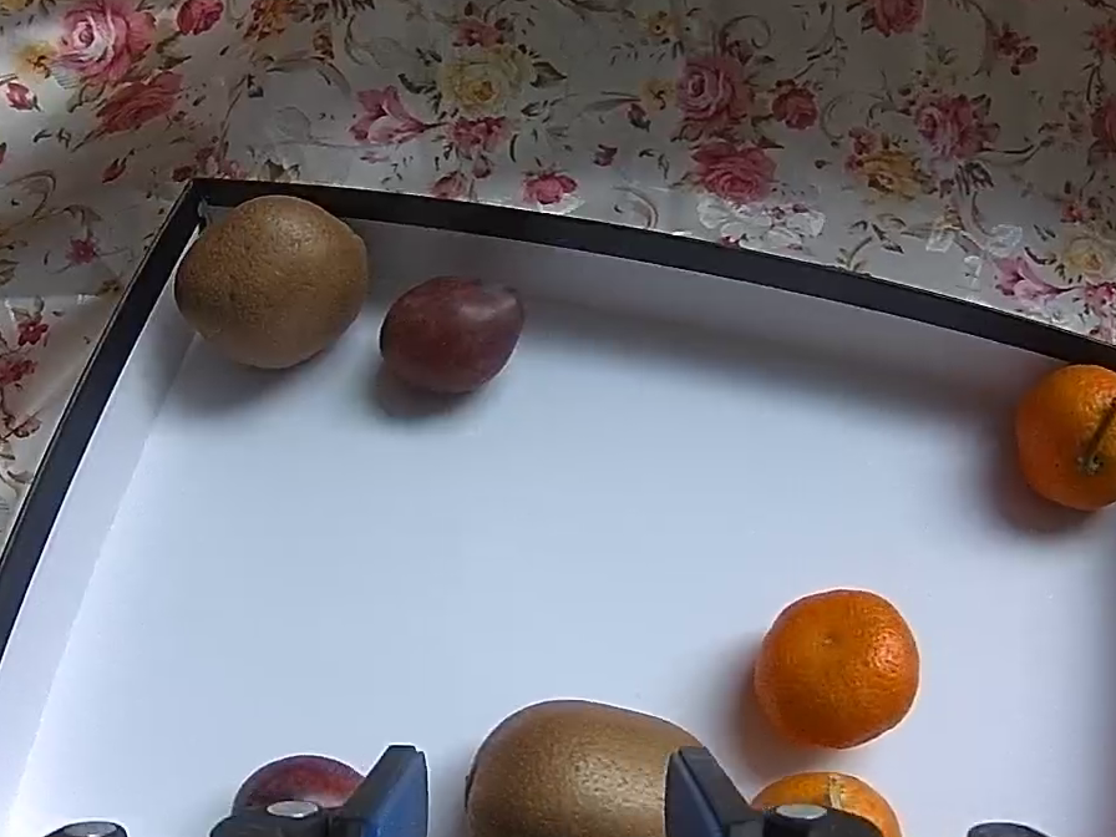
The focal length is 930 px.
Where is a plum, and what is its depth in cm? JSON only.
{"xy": [449, 335], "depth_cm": 25.4}
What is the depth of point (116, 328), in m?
0.244
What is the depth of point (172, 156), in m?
0.271
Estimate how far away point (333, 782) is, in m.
0.208
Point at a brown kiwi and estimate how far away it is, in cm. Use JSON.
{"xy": [587, 800], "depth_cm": 18.5}
